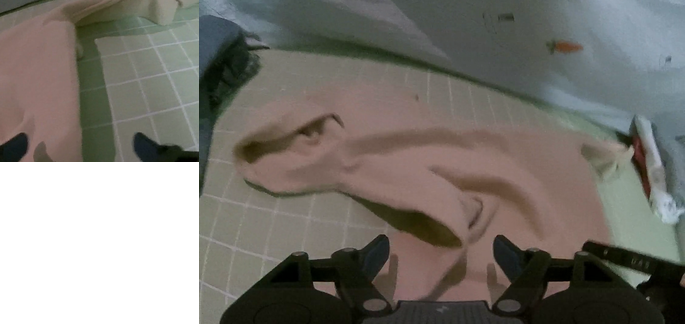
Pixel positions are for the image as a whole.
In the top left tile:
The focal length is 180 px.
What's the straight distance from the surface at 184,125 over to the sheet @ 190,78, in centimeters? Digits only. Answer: 6.4
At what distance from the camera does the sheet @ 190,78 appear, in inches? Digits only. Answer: 8.3
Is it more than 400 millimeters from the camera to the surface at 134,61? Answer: Nope
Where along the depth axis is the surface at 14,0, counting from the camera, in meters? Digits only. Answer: 0.328
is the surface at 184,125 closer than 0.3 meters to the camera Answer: Yep
